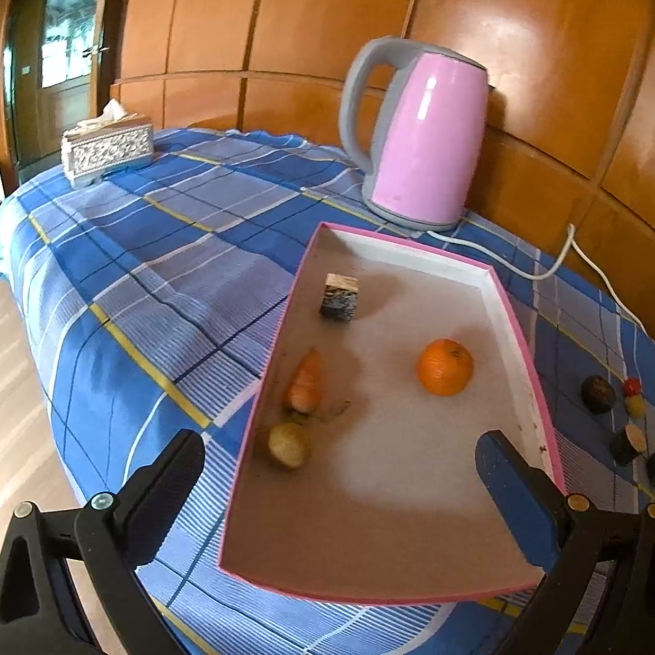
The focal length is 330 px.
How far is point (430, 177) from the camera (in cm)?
35.0
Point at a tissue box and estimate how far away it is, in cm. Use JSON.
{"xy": [102, 144], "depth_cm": 36.2}
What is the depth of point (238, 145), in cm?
56.2
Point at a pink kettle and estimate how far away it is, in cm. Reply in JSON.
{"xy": [419, 165], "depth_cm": 34.2}
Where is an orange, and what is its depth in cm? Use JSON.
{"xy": [446, 364], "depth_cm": 19.8}
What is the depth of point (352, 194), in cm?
44.7
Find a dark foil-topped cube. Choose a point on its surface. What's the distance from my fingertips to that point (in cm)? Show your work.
Where the fingertips would meet: at (337, 419), depth: about 13.1 cm
Dark foil-topped cube: at (340, 290), depth: about 23.2 cm
Forward = object depth - fingertip depth = 23.2 - 13.1 = 10.1 cm
Right of the fingertips: about 0.2 cm
Down from the fingertips: about -6.7 cm
Straight-line distance = sqrt(forward^2 + right^2 + down^2) = sqrt(10.1^2 + 0.2^2 + (-6.7)^2) = 12.1 cm
